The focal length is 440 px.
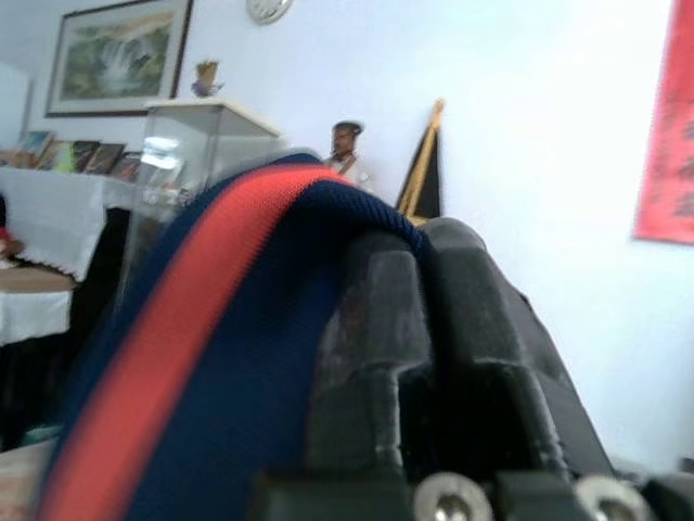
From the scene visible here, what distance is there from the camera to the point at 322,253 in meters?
0.090

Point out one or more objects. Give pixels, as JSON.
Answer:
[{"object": "red band", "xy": [164, 359]}]

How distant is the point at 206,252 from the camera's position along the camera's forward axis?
0.080 meters

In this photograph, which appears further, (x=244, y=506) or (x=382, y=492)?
(x=244, y=506)

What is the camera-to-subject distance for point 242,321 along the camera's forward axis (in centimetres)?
8.7

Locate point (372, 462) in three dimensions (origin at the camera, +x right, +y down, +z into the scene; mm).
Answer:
(4, 29, 62)

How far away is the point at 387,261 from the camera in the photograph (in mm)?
70

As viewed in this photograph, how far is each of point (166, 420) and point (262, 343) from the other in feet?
0.074

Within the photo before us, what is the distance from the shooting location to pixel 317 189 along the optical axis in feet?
0.281

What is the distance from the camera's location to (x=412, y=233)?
0.266 ft

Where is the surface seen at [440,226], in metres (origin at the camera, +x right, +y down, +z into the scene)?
(0.019, -0.006, 0.085)

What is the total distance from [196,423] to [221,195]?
0.144 feet

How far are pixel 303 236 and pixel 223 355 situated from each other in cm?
2.8

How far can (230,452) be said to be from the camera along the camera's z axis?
8.4 centimetres

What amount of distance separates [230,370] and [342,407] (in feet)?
0.092

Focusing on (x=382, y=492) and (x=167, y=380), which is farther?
(x=167, y=380)

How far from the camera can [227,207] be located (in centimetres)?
8.2

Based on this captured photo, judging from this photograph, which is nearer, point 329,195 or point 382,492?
point 382,492
